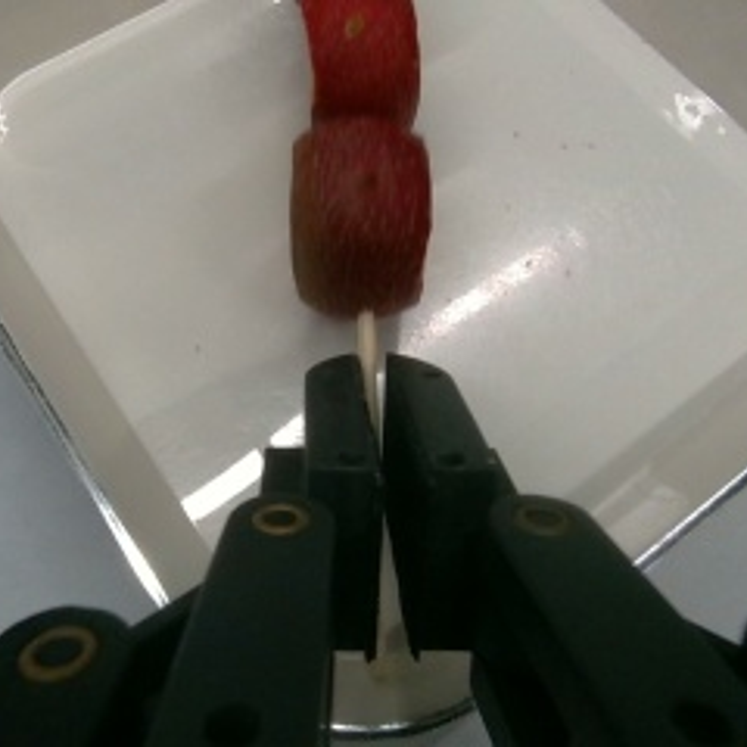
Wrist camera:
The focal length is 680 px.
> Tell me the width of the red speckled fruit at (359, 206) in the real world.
0.021 metres
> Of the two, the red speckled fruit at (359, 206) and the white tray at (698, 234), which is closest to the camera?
The red speckled fruit
